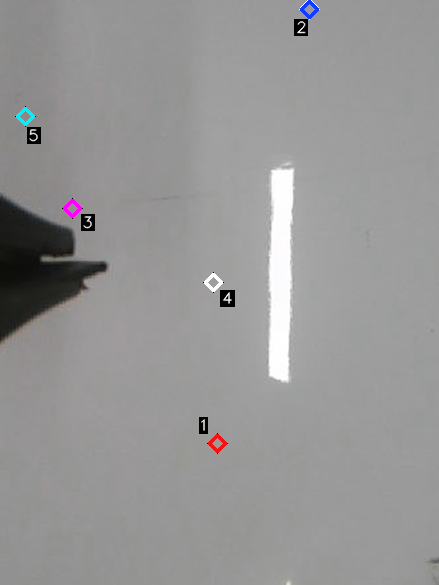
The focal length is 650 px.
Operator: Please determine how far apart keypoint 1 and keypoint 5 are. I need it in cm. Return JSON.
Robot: {"result_cm": 19.4}
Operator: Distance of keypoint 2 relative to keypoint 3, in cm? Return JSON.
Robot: {"result_cm": 16.3}
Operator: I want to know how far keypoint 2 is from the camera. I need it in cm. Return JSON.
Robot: {"result_cm": 34.2}
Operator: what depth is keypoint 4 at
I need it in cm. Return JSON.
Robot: {"result_cm": 35.2}
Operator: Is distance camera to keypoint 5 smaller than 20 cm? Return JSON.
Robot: {"result": false}
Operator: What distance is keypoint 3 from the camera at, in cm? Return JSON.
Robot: {"result_cm": 33.8}
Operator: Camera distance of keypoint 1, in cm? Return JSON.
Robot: {"result_cm": 34.3}
